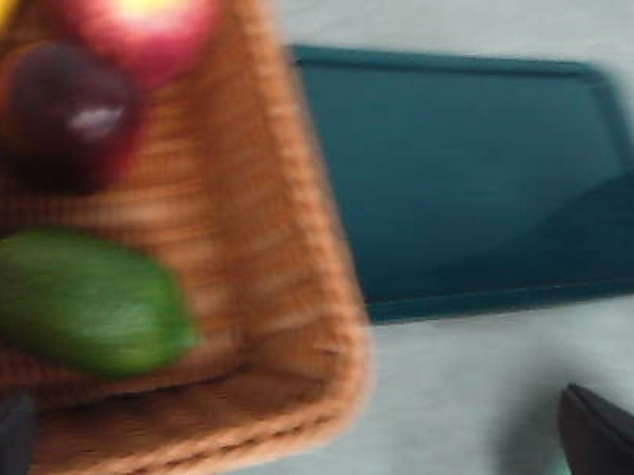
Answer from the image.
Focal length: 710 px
The arm's lateral step to align the jaws with the wicker basket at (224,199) is 3.7 cm to the left.
The depth of the wicker basket is 33.4 cm.
